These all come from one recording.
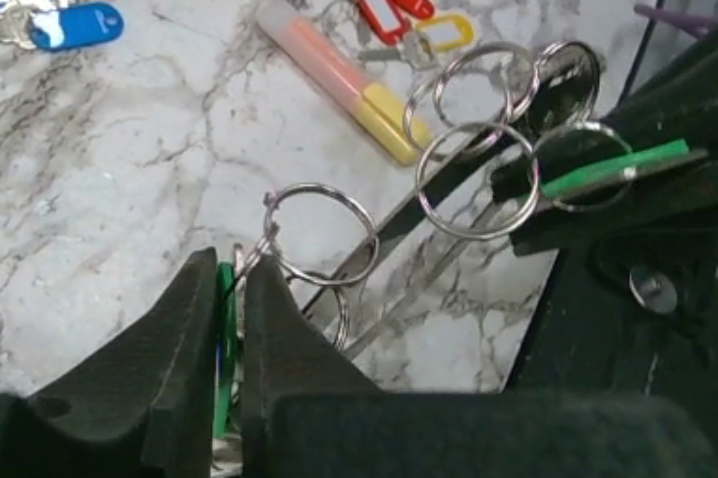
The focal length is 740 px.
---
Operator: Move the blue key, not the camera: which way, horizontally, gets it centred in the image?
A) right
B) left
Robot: A
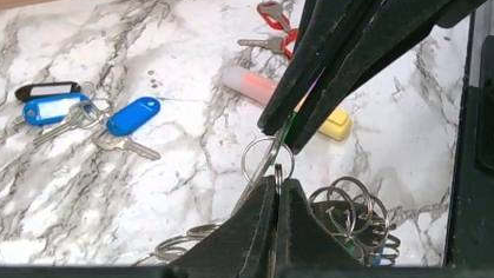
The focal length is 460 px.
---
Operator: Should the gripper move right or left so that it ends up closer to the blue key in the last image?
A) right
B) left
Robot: B
